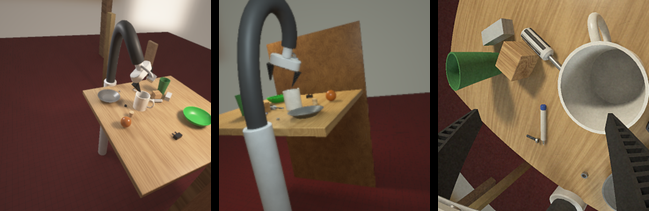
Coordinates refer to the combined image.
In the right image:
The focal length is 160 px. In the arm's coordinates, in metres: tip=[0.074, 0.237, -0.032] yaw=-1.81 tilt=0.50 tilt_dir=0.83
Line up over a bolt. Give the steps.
Bolt: at (533, 138)
Where the gripper would land: (563, 104)
Offset right in the image ~ -0.113 m
Offset up in the image ~ -0.120 m
Image right, in the arm's axes = (cos(yaw), sin(yaw)) = (cos(-1.81), sin(-1.81)) = (-0.237, -0.972)
Image up, in the arm's axes = (-sin(yaw), cos(yaw)) = (0.972, -0.237)
Move = offset right * image right + offset up * image up = -0.113 * (-0.237, -0.972) + (-0.120) * (0.972, -0.237) = (-0.090, 0.138) m
Target = tip + move = (0.074, 0.237) + (-0.090, 0.138) = (-0.016, 0.375) m
Distance to move = sqrt((-0.090)**2 + 0.138**2) = 0.165 m
Lined up to begin with (within 0.02 m)? 0.165 >= 0.02, so no
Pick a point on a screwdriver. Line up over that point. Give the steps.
Screwdriver: at (539, 46)
Where the gripper would land: (563, 104)
Offset right in the image ~ -0.080 m
Offset up in the image ~ 0.058 m
Image right, in the arm's axes = (cos(yaw), sin(yaw)) = (cos(-1.81), sin(-1.81)) = (-0.237, -0.972)
Image up, in the arm's axes = (-sin(yaw), cos(yaw)) = (0.972, -0.237)
Move = offset right * image right + offset up * image up = -0.080 * (-0.237, -0.972) + 0.058 * (0.972, -0.237) = (0.075, 0.064) m
Target = tip + move = (0.074, 0.237) + (0.075, 0.064) = (0.149, 0.301) m
Distance to move = sqrt(0.075**2 + 0.064**2) = 0.099 m
Lined up to begin with (within 0.02 m)? 0.099 >= 0.02, so no
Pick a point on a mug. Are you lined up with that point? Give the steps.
Mug: at (603, 81)
Where the gripper would land: (563, 104)
Offset right in the image ~ 0.015 m
Offset up in the image ~ 0.010 m
Image right, in the arm's axes = (cos(yaw), sin(yaw)) = (cos(-1.81), sin(-1.81)) = (-0.237, -0.972)
Image up, in the arm's axes = (-sin(yaw), cos(yaw)) = (0.972, -0.237)
Move = offset right * image right + offset up * image up = 0.015 * (-0.237, -0.972) + 0.010 * (0.972, -0.237) = (0.006, -0.017) m
Target = tip + move = (0.074, 0.237) + (0.006, -0.017) = (0.080, 0.220) m
Distance to move = sqrt(0.006**2 + (-0.017)**2) = 0.018 m
Lined up (within 0.02 m)? 0.018 < 0.02, so yes
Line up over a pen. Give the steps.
Pen: at (543, 123)
Where the gripper would land: (563, 104)
Offset right in the image ~ -0.084 m
Offset up in the image ~ -0.077 m
Image right, in the arm's axes = (cos(yaw), sin(yaw)) = (cos(-1.81), sin(-1.81)) = (-0.237, -0.972)
Image up, in the arm's axes = (-sin(yaw), cos(yaw)) = (0.972, -0.237)
Move = offset right * image right + offset up * image up = -0.084 * (-0.237, -0.972) + (-0.077) * (0.972, -0.237) = (-0.055, 0.100) m
Target = tip + move = (0.074, 0.237) + (-0.055, 0.100) = (0.019, 0.337) m
Distance to move = sqrt((-0.055)**2 + 0.100**2) = 0.114 m
Lined up to begin with (within 0.02 m)? 0.114 >= 0.02, so no
